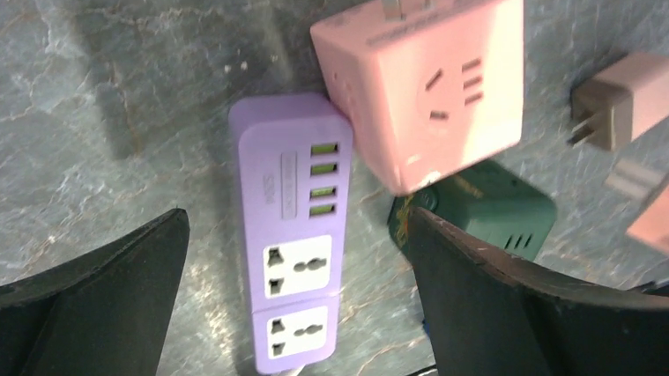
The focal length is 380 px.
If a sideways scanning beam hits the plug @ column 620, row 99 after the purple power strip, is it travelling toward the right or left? right
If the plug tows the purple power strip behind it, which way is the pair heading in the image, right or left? right
